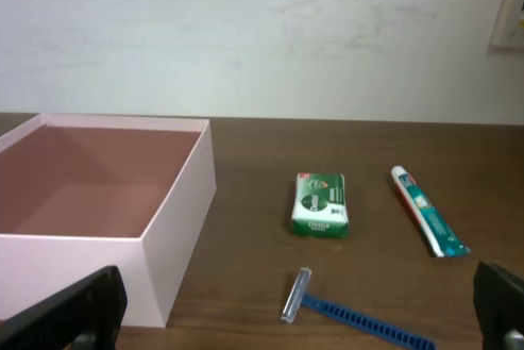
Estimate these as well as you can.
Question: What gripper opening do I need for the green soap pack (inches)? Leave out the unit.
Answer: 2.0

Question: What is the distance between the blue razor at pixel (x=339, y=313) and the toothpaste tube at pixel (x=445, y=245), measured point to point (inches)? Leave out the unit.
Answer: 5.3

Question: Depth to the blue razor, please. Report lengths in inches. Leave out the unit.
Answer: 10.8

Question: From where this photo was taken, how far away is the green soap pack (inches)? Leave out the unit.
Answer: 13.7

